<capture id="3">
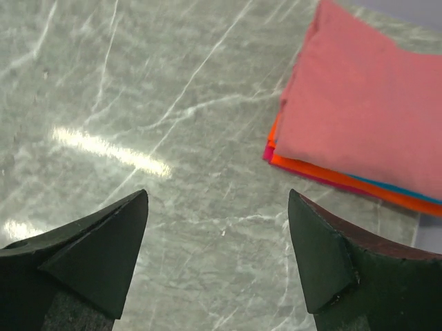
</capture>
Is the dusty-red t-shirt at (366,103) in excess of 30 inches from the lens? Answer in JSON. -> {"value": false}
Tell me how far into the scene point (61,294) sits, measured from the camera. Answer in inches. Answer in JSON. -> {"value_in": 2.9}
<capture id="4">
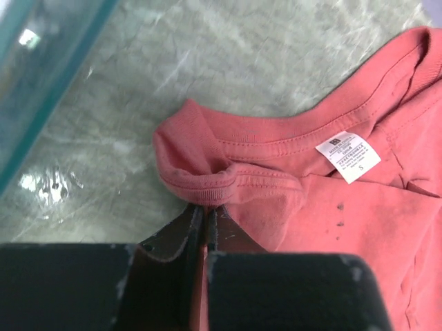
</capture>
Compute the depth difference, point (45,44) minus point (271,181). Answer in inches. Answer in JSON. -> {"value_in": -1.6}
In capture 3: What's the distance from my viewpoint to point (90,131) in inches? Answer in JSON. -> {"value_in": 15.8}
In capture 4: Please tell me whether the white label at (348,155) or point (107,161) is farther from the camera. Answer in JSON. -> {"value": "white label at (348,155)"}
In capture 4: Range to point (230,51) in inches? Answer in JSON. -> {"value_in": 5.8}
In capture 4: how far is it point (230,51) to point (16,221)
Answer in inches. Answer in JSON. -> {"value_in": 5.6}
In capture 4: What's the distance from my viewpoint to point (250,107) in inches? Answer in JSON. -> {"value_in": 6.3}
